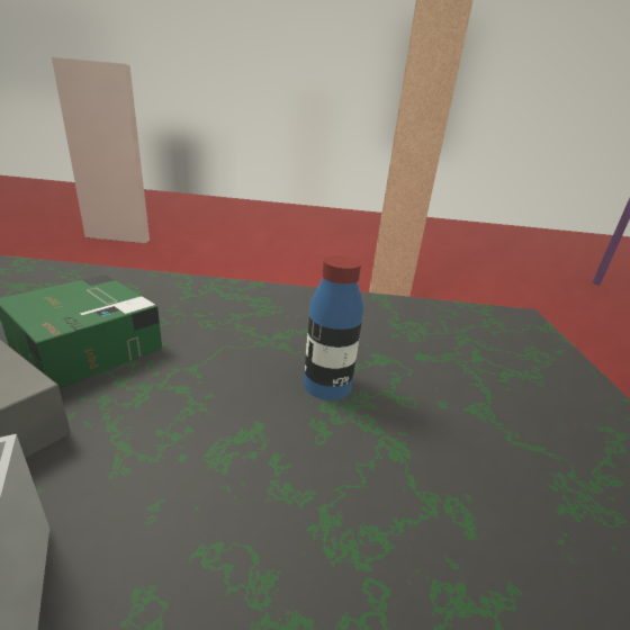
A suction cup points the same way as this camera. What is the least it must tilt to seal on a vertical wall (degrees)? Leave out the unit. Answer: 27
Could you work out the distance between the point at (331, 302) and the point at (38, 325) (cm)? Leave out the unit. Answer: 24.1
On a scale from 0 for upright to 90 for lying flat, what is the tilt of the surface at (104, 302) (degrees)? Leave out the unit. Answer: 90
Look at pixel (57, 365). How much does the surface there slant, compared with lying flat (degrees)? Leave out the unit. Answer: 90
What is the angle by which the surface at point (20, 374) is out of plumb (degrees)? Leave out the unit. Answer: 90
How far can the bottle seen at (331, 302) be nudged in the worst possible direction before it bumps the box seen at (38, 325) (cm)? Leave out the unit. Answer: 14.8
